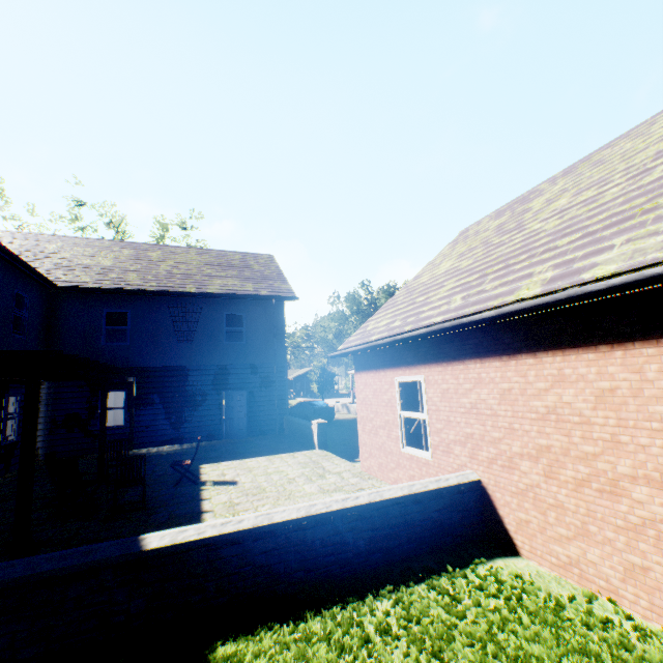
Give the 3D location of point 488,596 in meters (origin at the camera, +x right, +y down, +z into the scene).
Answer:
(1.72, 2.91, 3.64)

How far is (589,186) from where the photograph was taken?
621cm

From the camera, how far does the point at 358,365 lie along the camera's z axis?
910cm

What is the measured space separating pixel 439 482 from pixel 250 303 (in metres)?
13.8

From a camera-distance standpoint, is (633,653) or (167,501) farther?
(167,501)

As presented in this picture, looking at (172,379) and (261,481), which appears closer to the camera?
(261,481)

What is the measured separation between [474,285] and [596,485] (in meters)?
3.46

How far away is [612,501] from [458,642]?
2178mm

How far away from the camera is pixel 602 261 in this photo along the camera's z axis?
3.64m

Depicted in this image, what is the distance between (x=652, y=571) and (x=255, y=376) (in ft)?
48.9

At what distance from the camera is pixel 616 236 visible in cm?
389

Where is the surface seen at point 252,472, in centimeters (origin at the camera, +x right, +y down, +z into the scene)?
(-221, 395, 925)

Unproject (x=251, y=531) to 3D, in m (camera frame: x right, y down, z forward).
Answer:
(-0.93, 2.33, 3.85)

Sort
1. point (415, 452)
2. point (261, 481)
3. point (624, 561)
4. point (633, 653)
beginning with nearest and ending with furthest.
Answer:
point (633, 653)
point (624, 561)
point (415, 452)
point (261, 481)

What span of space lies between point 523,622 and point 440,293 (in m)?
5.36

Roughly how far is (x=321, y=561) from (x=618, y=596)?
3.21 m

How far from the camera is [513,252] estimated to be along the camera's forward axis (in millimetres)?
6086

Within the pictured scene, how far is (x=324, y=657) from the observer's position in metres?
2.92

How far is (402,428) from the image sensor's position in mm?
7234

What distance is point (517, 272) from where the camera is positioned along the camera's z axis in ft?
16.7

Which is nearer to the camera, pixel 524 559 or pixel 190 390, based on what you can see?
pixel 524 559

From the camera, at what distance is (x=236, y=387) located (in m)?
16.0

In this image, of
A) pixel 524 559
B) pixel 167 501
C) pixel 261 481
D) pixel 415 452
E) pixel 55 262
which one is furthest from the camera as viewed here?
pixel 55 262
